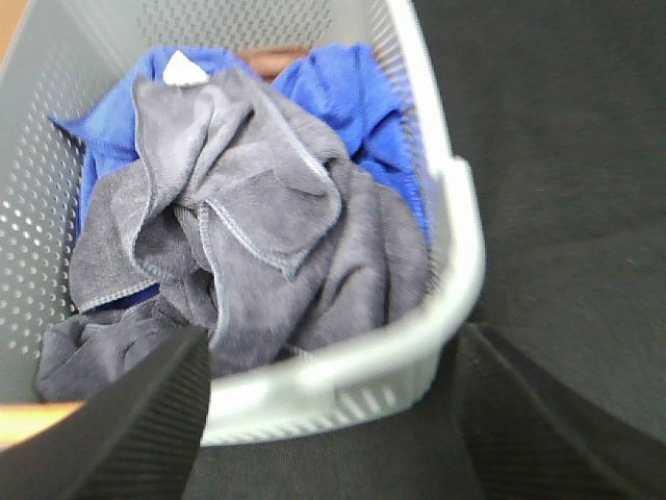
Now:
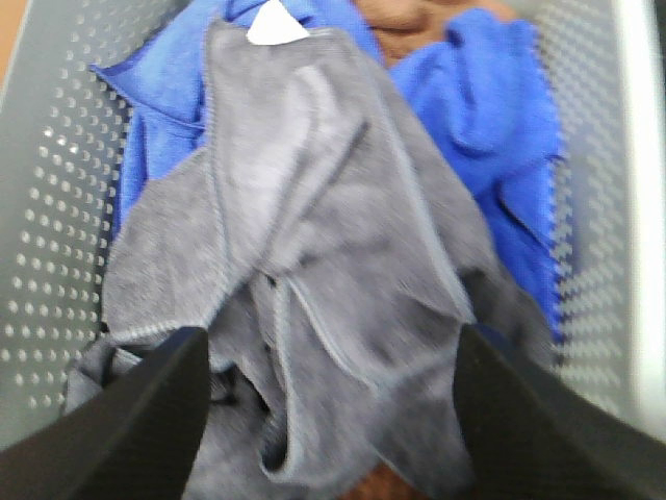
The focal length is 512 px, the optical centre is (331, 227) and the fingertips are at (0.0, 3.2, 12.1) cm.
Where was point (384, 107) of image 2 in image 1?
[263, 95]
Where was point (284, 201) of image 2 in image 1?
[197, 158]
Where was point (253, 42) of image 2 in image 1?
[167, 84]
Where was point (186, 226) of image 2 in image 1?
[126, 190]
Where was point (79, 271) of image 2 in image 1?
[47, 277]
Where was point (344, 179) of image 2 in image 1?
[241, 142]
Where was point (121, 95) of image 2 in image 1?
[75, 137]
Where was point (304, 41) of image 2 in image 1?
[205, 77]
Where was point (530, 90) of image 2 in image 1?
[372, 78]
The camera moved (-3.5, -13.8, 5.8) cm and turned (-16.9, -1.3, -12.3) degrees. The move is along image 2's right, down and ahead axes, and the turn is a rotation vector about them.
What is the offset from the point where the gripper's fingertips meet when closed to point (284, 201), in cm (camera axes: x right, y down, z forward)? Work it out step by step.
Same point in image 1: (197, 158)
Lens distortion: small
With the camera's turn undone = (197, 158) rotated by (16.9, 1.3, 12.3) degrees = (233, -35)
Shift in y = -35 - 201 = -236 px
Pixels from centre = -35 - 227 = -262 px
Depth = (focal length * move down - pixels from centre * move ahead) / shift = (512 * (-13.8) - (-262) * 5.8) / (-236) = (-7065.6 - (-1519.6)) / (-236) = -5546 / (-236) = 23.5 cm
Right of the camera = (x - centre x) * depth / focal length = (284 - 331) * 23.5 / 512 = -2.2 cm
Down from the camera = (y - centre y) * depth / focal length = (201 - 227) * 23.5 / 512 = -1.2 cm
From the fingertips = (right, down, depth) - fingertips = (-2.2, -1.2, 23.5) - (0.0, 3.2, 12.1) = (-2.2, -4.4, 11.4) cm
Between the fingers? no
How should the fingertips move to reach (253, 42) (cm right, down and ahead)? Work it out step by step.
Same point in image 1: (167, 84)
Lens distortion: small
With the camera's turn undone = (167, 84) rotated by (16.9, 1.3, 12.3) degrees = (213, -134)
Shift in y = -134 - 42 = -176 px
Pixels from centre = -134 - 227 = -361 px
Depth = (focal length * move down - pixels from centre * move ahead) / shift = (512 * (-13.8) - (-361) * 5.8) / (-176) = (-7065.6 - (-2093.8)) / (-176) = -4971.8 / (-176) = 28.2 cm
Right of the camera = (x - centre x) * depth / focal length = (253 - 331) * 28.2 / 512 = -4.3 cm
Down from the camera = (y - centre y) * depth / focal length = (42 - 227) * 28.2 / 512 = -10.2 cm
From the fingertips = (right, down, depth) - fingertips = (-4.3, -10.2, 28.2) - (0.0, 3.2, 12.1) = (-4.3, -13.4, 16.1) cm
Between the fingers? no
